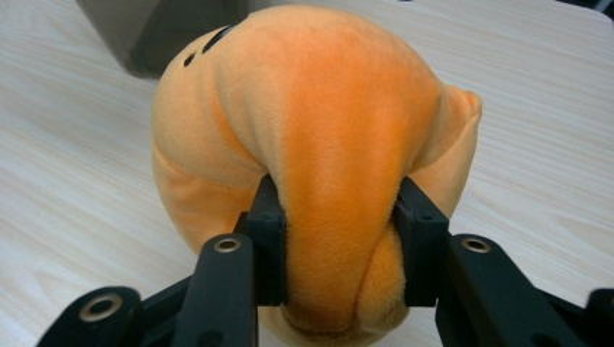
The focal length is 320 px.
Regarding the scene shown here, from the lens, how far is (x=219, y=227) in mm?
102

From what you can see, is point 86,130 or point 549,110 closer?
point 86,130

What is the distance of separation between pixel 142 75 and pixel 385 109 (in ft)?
0.924

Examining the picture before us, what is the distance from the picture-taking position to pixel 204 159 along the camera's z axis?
0.090 meters

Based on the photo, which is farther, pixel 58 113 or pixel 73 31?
pixel 73 31

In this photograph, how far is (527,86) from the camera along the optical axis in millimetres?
307

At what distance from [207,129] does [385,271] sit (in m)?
0.058

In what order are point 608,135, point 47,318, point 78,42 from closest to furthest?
point 47,318, point 608,135, point 78,42

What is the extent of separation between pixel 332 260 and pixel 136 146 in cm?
22.4

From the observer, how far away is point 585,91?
0.306m

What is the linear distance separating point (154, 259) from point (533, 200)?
26.8cm

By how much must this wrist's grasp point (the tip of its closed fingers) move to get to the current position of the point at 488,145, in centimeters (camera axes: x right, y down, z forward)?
(14.3, -3.0, 14.8)

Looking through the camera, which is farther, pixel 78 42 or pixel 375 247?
pixel 78 42

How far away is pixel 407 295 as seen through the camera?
74mm

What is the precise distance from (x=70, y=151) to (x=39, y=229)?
6.5 centimetres

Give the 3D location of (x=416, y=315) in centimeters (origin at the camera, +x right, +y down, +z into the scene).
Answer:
(6.4, 8.3, 18.3)

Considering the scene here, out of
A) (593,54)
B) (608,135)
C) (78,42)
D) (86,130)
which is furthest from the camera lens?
(593,54)

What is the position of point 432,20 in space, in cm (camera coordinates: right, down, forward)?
(14.8, -17.9, 36.7)

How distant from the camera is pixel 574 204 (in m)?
0.231

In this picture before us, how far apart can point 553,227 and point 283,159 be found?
236mm

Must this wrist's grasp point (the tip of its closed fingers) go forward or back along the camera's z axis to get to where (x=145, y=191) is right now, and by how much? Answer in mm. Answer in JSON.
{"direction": "forward", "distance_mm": 109}

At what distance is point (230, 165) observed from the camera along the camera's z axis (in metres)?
0.090

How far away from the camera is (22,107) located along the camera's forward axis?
0.859 ft

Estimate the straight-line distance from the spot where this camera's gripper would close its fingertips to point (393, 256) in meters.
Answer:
0.042

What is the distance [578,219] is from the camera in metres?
0.224

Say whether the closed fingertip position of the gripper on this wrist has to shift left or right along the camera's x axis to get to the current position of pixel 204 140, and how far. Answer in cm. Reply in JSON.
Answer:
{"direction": "left", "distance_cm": 3.7}

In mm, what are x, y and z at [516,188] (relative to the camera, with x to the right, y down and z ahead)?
(159, 12, 237)
